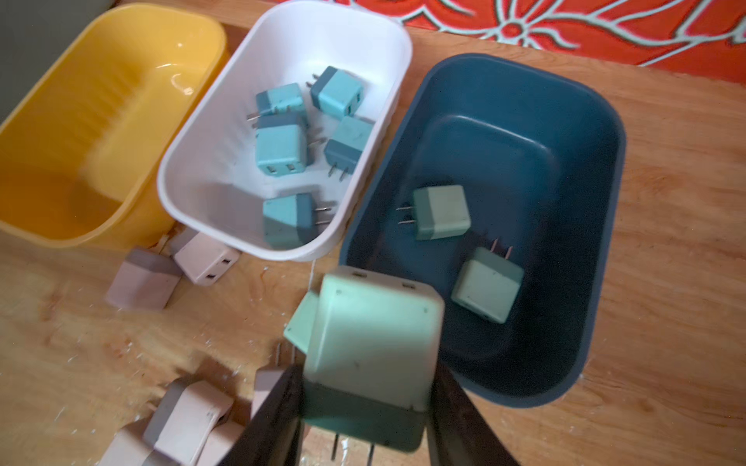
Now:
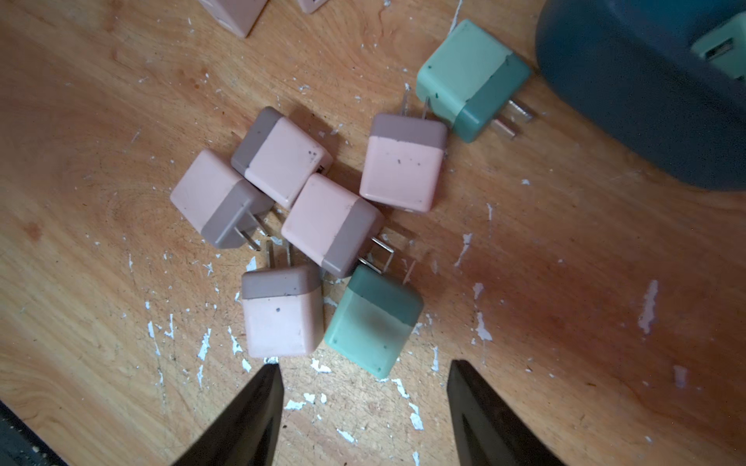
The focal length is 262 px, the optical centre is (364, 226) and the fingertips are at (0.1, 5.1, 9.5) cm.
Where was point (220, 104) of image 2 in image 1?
[141, 367]
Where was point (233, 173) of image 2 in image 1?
[145, 448]
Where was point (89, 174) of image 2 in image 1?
out of view
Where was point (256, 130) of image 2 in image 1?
[164, 405]
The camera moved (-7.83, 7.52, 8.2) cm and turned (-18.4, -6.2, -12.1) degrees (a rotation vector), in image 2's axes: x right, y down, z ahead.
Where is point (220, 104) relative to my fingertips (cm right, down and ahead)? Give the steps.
Same point in image 1: (141, 367)
Lens distortion: small, but non-square pixels can throw off triangulation
Depth ≈ 18.6 cm
Right of the camera ≈ -10.2 cm
Down from the camera ≈ -8.1 cm
Offset = (right, down, depth) - fingertips = (-10.2, -8.1, 18.6) - (0.1, 5.1, 9.5) = (-10.3, -13.2, 9.1) cm
Is that point where the fingertips would close? no
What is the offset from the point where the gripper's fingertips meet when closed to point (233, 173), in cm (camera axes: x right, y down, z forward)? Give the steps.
Same point in image 1: (145, 448)
Lens distortion: small, but non-square pixels can throw off triangulation
Depth ≈ 15.8 cm
Right of the camera ≈ -7.9 cm
Down from the camera ≈ -3.0 cm
Offset = (right, down, depth) - fingertips = (-7.9, -3.0, 15.8) - (0.1, 5.1, 9.5) = (-8.0, -8.1, 6.3) cm
Is that point where the fingertips would close? no
